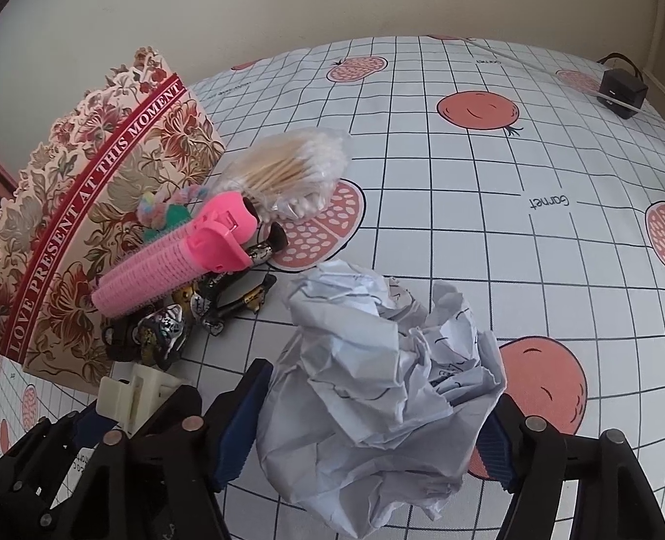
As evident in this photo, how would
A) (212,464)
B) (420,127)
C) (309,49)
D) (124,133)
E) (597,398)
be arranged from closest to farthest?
(212,464), (597,398), (124,133), (420,127), (309,49)

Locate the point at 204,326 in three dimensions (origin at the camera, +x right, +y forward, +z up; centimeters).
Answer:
(-6.7, 14.5, -2.8)

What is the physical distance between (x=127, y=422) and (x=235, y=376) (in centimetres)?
7.1

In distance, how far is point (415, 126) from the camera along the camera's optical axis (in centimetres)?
20.1

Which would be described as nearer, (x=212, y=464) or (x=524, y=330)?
(x=212, y=464)

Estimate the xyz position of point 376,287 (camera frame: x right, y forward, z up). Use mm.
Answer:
(13, 89, -5)

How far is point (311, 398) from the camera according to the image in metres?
0.084

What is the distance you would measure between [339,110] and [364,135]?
48 millimetres

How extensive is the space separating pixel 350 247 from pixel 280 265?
0.134ft

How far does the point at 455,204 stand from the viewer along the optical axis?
15.9 centimetres

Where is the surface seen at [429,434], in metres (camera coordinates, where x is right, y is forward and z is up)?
(0.026, 0.071, -0.045)

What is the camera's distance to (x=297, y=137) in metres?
0.176

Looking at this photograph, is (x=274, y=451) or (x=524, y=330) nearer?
(x=274, y=451)

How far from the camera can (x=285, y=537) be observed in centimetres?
9.7

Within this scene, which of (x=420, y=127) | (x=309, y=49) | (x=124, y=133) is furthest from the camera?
(x=309, y=49)

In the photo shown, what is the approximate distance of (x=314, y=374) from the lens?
3.01 inches

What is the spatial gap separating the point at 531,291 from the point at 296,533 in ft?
0.531

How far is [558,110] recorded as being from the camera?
180 millimetres

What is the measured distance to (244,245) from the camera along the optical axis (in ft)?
0.501

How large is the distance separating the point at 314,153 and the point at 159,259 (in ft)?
0.331

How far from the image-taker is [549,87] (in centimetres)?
20.0

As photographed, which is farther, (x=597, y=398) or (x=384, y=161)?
(x=384, y=161)

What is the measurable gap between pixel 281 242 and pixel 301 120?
0.453 feet
